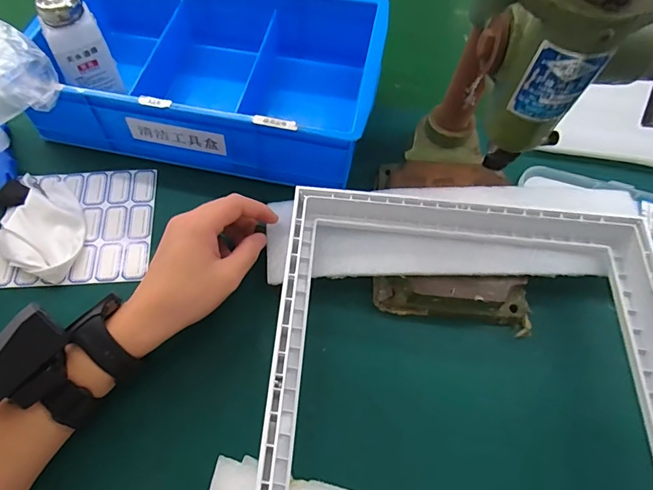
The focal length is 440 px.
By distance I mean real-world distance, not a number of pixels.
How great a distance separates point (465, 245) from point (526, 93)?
14.4cm

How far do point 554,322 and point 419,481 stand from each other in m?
0.170

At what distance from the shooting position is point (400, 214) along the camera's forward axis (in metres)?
0.381

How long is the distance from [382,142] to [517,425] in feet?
0.958

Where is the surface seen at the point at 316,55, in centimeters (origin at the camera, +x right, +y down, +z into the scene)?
(-1.4, -21.9, 51.1)

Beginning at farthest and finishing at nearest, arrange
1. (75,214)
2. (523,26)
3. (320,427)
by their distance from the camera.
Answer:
(75,214) → (320,427) → (523,26)

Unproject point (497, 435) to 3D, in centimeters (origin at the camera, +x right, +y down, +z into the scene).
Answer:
(13.5, 15.4, 37.6)

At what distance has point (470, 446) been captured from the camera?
37.5 centimetres

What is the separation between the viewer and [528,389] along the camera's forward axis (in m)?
0.384

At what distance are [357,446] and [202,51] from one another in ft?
1.529

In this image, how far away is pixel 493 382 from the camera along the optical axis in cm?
38.7

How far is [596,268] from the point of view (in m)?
0.382

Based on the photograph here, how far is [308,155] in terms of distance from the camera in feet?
1.303

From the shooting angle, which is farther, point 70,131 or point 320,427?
point 70,131

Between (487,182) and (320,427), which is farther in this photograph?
(487,182)

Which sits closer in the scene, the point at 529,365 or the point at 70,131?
the point at 529,365

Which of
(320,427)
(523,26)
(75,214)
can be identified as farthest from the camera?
(75,214)

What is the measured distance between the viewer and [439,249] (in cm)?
37.2

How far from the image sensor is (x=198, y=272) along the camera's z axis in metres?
0.317

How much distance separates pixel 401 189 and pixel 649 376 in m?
0.218

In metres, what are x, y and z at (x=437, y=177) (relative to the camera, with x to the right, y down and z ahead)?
(0.099, -0.062, 0.422)

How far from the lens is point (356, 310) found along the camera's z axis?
15.35 inches

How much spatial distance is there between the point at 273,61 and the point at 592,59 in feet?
1.181
